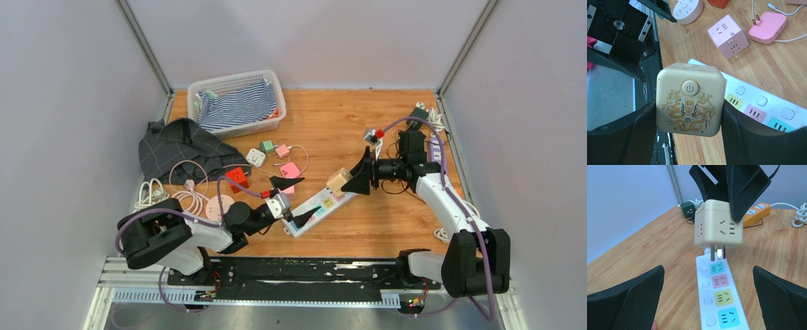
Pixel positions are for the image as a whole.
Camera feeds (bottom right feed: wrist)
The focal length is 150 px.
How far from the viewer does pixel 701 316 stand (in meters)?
0.265

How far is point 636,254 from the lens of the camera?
546 millimetres

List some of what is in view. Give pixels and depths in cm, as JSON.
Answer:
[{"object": "white power strip", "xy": [722, 299], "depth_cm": 28.3}]

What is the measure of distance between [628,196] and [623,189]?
0.031 metres

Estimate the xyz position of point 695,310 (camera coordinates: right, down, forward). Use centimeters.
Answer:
(-0.2, 13.4, 31.2)

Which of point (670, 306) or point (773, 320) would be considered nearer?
point (773, 320)

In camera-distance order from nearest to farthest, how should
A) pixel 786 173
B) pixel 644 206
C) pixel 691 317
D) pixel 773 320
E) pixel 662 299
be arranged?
1. pixel 773 320
2. pixel 691 317
3. pixel 662 299
4. pixel 786 173
5. pixel 644 206

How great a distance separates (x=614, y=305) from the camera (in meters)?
0.075

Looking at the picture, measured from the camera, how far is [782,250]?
1.263 feet

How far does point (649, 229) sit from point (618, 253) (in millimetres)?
175

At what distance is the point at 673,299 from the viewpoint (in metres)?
0.350

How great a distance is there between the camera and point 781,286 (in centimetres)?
8.5

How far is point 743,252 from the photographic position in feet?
1.379

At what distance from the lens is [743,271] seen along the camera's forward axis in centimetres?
36.3

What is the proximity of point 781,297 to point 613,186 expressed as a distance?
0.701 m

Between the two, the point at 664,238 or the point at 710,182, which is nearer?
the point at 710,182

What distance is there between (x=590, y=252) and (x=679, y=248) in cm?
35.2

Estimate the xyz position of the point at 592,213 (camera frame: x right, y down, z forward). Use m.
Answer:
(-0.382, -0.125, 0.570)
